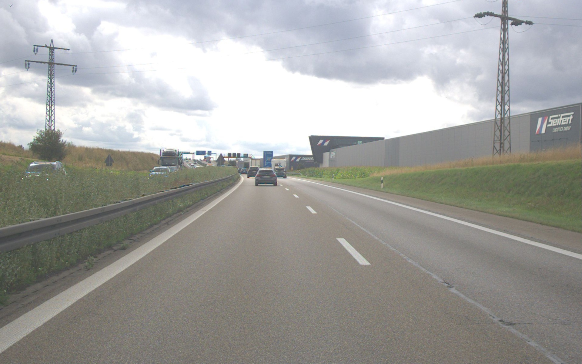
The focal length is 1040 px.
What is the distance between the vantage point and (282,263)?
16.4 meters

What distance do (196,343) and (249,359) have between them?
2.71 ft

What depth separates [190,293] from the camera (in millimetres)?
12515

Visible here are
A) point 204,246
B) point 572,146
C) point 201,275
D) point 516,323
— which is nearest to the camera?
point 516,323

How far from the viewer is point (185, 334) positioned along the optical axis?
375 inches

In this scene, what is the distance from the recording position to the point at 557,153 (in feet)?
174

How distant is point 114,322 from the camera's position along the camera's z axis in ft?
33.0

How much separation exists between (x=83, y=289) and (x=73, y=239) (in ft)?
10.1

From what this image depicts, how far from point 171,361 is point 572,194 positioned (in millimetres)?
32076

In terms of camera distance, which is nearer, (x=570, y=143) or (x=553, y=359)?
(x=553, y=359)

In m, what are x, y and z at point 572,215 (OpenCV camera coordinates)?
(9.04, 1.17, 33.14)

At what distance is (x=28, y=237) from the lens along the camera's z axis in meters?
12.9

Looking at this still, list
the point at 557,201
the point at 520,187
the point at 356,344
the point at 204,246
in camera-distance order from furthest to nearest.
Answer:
1. the point at 520,187
2. the point at 557,201
3. the point at 204,246
4. the point at 356,344

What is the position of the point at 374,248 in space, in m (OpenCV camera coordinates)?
(1.59, 1.30, 19.25)

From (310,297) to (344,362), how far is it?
3970 mm

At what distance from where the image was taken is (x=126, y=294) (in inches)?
483

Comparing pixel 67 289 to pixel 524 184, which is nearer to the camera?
pixel 67 289

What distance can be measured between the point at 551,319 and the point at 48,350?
5.13 meters

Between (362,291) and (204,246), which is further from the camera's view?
(204,246)

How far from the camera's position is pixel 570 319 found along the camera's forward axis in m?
10.6

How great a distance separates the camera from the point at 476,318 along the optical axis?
1056 cm

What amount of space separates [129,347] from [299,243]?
473 inches

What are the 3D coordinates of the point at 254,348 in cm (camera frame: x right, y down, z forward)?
(-29, 141, 867)
